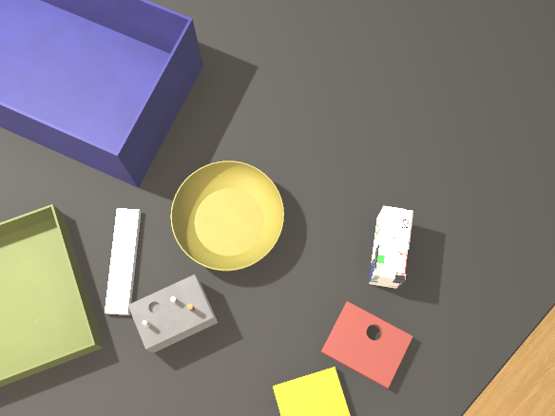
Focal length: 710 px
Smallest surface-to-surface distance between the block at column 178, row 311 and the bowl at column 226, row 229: 1.2 centimetres
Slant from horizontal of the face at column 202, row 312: 0°
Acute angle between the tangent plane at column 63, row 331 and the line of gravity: 90°
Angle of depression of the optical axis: 75°
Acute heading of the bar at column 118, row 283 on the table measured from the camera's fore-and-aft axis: 4°
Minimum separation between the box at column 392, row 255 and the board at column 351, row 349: 2.9 centimetres
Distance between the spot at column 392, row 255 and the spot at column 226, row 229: 18.2 centimetres
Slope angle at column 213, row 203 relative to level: 0°
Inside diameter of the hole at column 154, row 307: 1.2 centimetres
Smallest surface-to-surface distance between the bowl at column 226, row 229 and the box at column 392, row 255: 10.0 centimetres
